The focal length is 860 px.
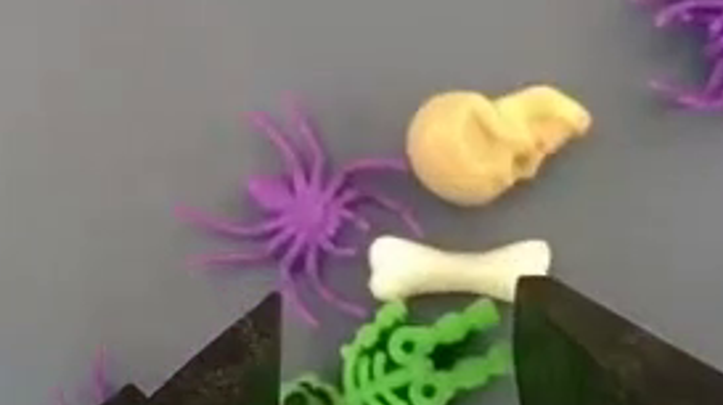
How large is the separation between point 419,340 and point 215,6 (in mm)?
62

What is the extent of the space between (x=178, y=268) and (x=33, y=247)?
2.4 centimetres

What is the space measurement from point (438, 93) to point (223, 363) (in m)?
0.064

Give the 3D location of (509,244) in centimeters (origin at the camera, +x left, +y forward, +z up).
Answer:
(-2.1, 12.3, -0.6)

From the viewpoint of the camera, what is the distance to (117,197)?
130 mm

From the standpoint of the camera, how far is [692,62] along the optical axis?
127 millimetres

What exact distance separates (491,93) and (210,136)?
43 mm

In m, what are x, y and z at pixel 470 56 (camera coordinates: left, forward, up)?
(-0.016, 0.130, 0.022)

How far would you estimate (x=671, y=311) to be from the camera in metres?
0.120

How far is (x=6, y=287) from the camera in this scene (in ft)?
0.419

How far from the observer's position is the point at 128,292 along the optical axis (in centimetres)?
12.6

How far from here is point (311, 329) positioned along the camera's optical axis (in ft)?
0.402

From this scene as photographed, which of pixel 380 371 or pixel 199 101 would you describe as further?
pixel 199 101

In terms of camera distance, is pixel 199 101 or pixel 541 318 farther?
pixel 199 101

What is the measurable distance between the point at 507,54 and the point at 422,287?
0.038 m

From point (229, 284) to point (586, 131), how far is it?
0.056m

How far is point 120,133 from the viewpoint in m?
0.132

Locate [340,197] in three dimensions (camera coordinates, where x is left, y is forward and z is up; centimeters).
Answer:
(0.3, 12.5, 0.1)

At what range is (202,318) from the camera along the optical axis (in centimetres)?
12.4

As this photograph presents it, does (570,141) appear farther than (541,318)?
Yes

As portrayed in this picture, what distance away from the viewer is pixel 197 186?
0.129m
